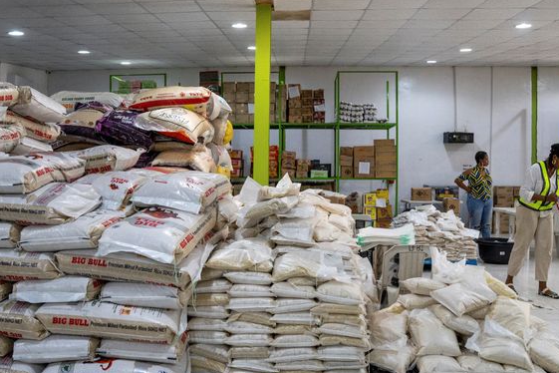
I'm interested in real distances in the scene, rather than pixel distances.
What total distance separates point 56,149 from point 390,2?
4.23 m

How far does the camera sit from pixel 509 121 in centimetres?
1009

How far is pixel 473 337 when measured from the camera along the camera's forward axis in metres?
2.79

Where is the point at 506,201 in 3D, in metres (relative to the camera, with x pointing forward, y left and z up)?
(9.80, -4.70, -0.32)

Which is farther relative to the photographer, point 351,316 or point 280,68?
point 280,68

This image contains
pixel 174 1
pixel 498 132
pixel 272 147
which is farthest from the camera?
pixel 498 132

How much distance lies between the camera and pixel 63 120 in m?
3.64

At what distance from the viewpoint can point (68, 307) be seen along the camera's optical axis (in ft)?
8.11

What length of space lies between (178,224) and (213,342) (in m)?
0.71

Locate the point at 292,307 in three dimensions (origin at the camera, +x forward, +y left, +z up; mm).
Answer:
(2695, -73, -695)

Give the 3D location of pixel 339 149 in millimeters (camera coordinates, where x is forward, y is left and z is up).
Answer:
(7929, -1009, 632)

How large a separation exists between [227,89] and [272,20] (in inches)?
71.2

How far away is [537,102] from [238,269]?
31.2 feet

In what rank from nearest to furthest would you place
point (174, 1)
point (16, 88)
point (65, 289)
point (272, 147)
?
point (65, 289), point (16, 88), point (174, 1), point (272, 147)

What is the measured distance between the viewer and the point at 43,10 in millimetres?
6096

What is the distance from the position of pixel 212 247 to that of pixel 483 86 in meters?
8.92

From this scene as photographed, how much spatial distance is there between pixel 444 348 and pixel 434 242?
9.68 ft

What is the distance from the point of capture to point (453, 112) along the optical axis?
1012 cm

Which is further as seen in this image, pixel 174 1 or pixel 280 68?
pixel 280 68

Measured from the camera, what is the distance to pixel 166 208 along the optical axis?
2.79 m

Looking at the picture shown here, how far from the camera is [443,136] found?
33.1 feet

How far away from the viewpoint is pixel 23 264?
2489mm
